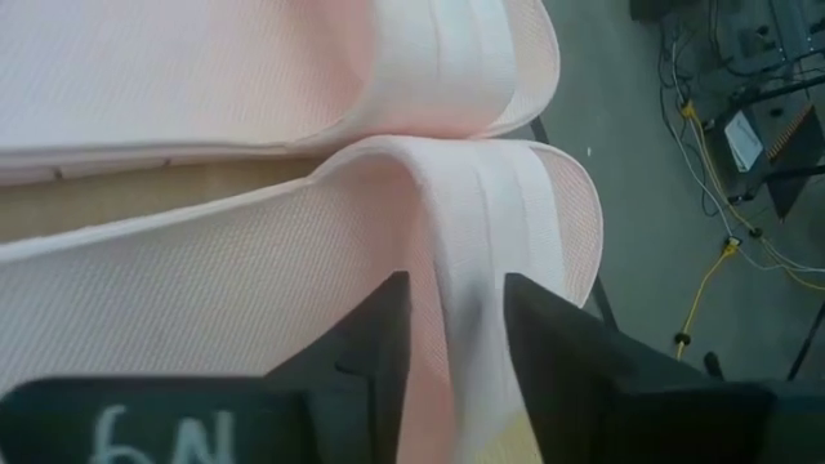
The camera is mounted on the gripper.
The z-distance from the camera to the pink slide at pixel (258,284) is 0.115 meters.
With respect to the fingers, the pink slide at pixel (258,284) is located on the left.
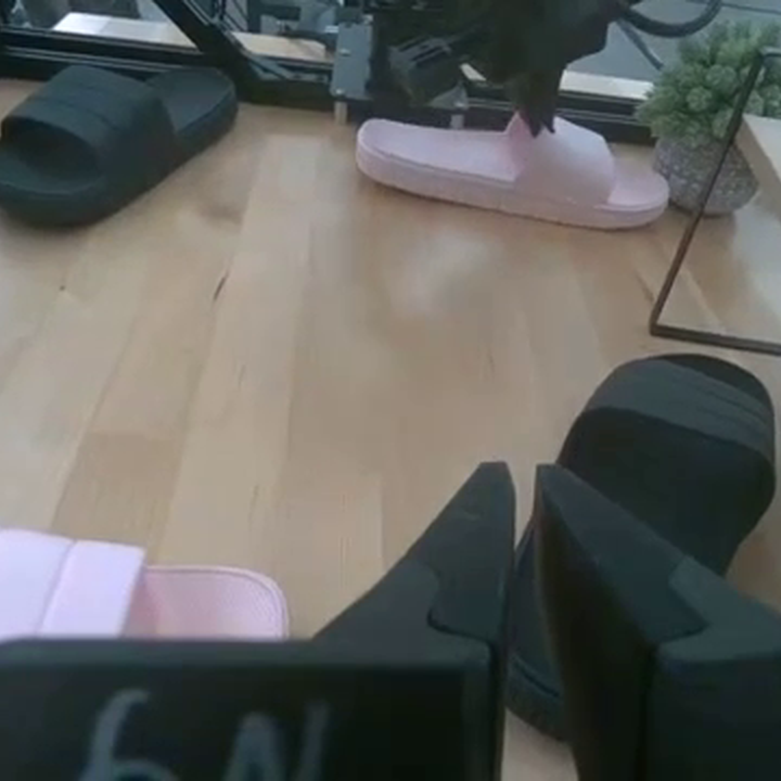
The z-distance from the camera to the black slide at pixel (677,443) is 0.309 meters.
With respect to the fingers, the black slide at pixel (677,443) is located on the right.
